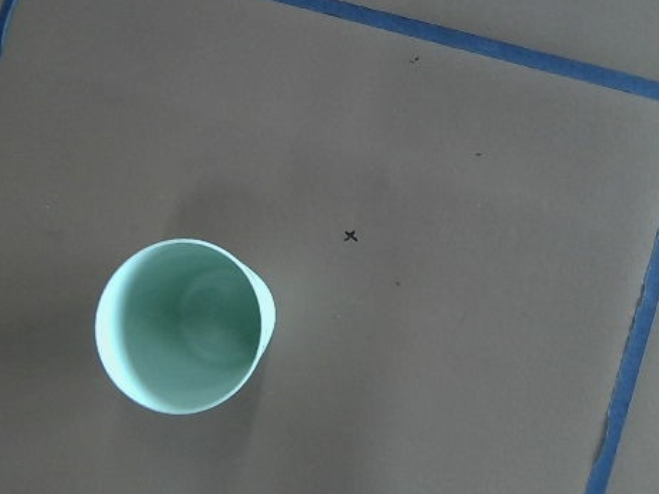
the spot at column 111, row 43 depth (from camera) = 385 millimeters
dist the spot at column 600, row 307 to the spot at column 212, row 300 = 213 millimeters
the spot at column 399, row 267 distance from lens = 364 millimeters
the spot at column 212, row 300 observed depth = 369 millimeters
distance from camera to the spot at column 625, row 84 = 356 millimeters
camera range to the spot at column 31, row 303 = 384 millimeters
